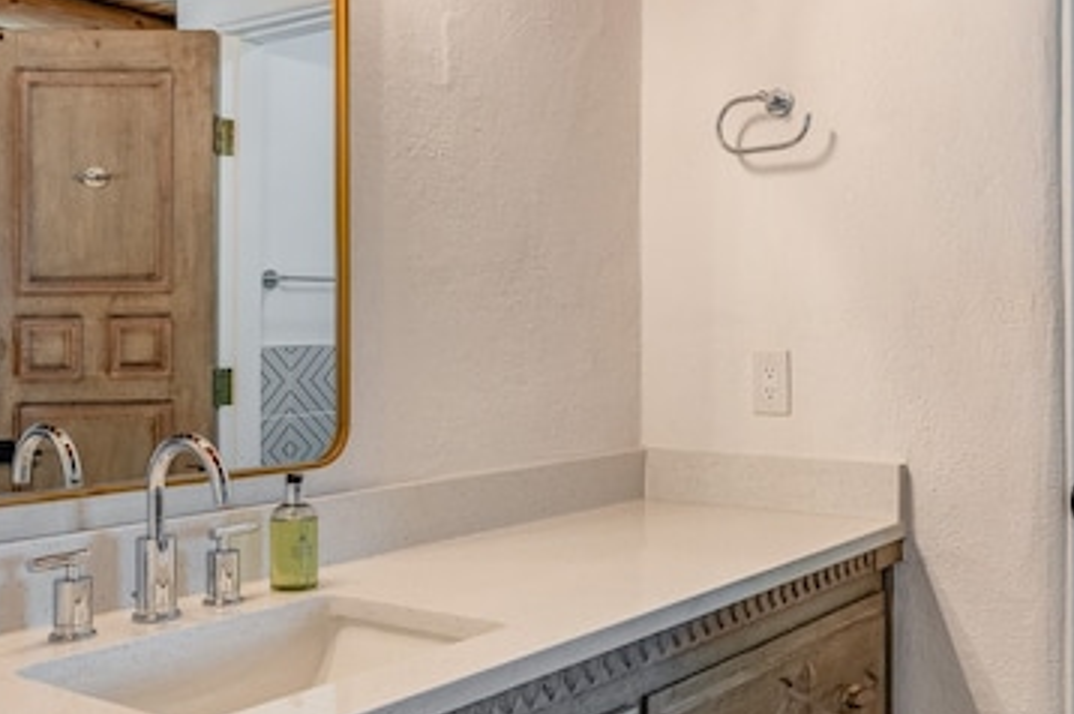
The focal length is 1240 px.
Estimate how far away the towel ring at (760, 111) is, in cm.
227.1
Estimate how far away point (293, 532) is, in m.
1.585
